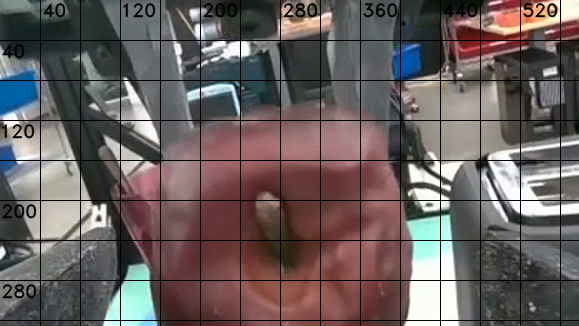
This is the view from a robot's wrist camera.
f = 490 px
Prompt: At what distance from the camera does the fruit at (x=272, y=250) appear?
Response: 9.2 cm from the camera.

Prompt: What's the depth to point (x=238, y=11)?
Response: 17.6 cm or so.

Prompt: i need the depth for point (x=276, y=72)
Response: That's 274.6 cm.

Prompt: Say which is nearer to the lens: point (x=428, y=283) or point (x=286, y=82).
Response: It looks like point (x=428, y=283) is nearer.

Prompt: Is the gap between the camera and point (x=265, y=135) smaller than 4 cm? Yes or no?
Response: No

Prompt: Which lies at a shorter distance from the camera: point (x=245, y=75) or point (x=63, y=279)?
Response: Point (x=63, y=279) is the nearer one.

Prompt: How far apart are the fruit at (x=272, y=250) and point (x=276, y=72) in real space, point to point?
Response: The distance is about 270.8 cm.

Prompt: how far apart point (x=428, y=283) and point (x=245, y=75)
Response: Estimated: 230.5 cm.

